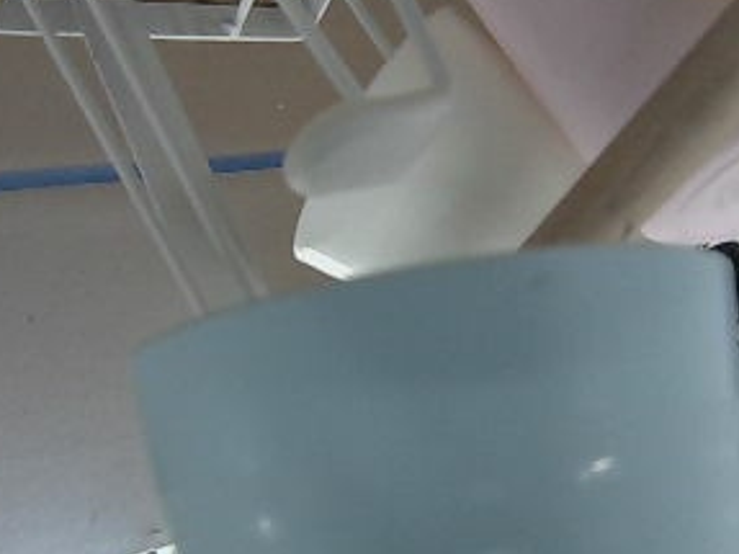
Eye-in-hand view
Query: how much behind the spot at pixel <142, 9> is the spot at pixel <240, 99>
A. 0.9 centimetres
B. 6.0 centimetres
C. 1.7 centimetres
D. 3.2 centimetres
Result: B
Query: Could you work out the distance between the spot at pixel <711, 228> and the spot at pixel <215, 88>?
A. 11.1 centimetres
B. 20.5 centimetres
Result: B
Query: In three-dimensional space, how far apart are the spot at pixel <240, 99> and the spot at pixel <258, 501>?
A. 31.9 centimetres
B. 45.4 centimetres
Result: A
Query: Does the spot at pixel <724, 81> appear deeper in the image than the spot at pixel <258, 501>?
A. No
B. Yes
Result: B
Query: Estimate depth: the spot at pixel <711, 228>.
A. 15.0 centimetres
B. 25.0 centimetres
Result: B
